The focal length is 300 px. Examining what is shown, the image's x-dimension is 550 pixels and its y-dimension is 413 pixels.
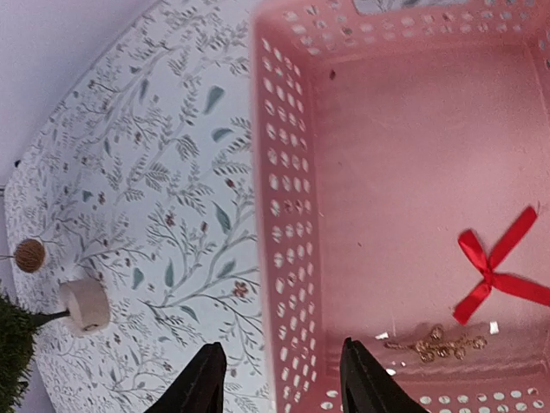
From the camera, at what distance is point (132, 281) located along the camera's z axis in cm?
32.9

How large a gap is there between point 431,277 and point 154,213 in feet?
0.902

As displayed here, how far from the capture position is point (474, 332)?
0.172 meters

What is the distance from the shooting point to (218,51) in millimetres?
271

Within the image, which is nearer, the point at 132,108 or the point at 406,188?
the point at 406,188

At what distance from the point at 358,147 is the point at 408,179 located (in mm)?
44

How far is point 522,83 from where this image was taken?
0.153m

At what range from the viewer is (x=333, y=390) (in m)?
0.203

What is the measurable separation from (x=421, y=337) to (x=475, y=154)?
140 mm

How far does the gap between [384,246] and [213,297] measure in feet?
0.542

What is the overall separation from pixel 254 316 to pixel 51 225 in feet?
1.455

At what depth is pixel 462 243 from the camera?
0.583 feet

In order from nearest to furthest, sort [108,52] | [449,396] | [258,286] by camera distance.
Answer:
[449,396] → [258,286] → [108,52]

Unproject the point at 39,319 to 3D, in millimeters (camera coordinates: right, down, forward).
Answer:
(-304, 146, 279)

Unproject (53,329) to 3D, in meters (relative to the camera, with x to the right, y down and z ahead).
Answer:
(-0.473, 0.262, 0.471)

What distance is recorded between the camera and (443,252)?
18.5 centimetres

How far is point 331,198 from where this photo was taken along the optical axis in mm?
221

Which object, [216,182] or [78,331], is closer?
[216,182]

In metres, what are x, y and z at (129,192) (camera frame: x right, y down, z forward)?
(-0.175, -0.017, 0.327)

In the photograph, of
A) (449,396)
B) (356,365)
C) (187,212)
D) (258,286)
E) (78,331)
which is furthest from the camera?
(78,331)

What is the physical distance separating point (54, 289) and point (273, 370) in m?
0.524

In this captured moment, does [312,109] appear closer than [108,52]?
Yes

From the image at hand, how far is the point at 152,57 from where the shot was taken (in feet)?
1.037
